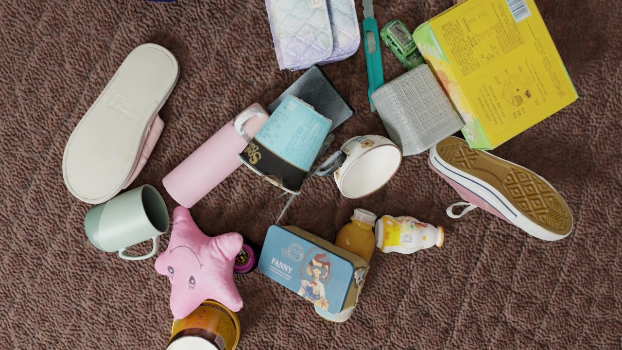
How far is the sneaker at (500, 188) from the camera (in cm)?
72.2
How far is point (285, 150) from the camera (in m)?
0.605
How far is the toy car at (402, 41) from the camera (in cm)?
71.3
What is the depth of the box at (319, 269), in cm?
71.1
